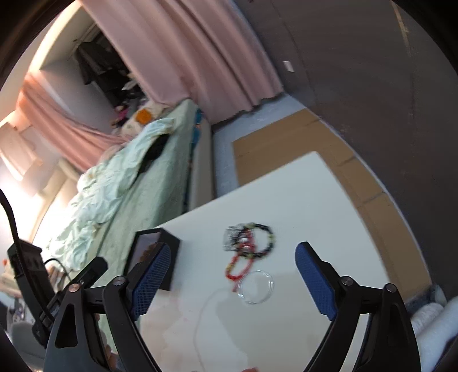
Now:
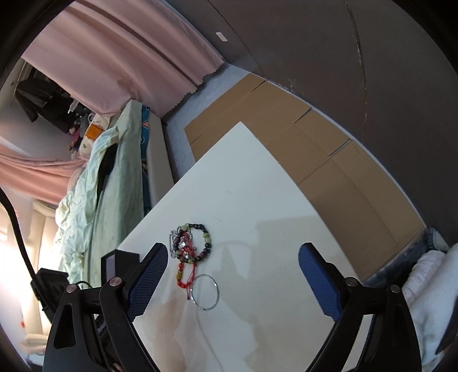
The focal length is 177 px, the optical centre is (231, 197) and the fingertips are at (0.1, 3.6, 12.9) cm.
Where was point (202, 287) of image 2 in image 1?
[254, 282]
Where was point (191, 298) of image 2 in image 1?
[237, 290]
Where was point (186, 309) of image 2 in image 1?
[227, 301]
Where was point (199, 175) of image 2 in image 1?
[267, 187]
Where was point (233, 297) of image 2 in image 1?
[286, 297]
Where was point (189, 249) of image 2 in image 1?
[250, 245]
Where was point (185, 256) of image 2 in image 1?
[245, 250]
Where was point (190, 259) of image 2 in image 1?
[250, 253]
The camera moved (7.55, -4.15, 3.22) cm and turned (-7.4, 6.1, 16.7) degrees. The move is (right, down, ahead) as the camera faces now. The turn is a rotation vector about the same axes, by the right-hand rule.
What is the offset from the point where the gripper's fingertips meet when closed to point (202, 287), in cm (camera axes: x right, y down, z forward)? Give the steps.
Match in image 1: (254, 282)
Lens distortion: too large to triangulate
Depth by eye ≈ 21.3 cm
Right of the camera ≈ -3.9 cm
Down from the camera ≈ 12.1 cm
Offset = (right, down, depth) - fingertips = (-3.9, 12.1, 21.3) - (0.1, 3.6, 12.9) = (-4.0, 8.5, 8.4) cm
If I closed now, would that point be between the fingertips? no
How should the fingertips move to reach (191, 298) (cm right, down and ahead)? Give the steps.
Match in image 1: (237, 290)
Lens distortion: too large to triangulate
Depth by eye ≈ 21.7 cm
Right of the camera ≈ -5.8 cm
Down from the camera ≈ 14.4 cm
Offset = (right, down, depth) - fingertips = (-5.8, 14.4, 21.7) - (0.1, 3.6, 12.9) = (-5.9, 10.8, 8.8) cm
If I closed now, would that point be between the fingertips? no
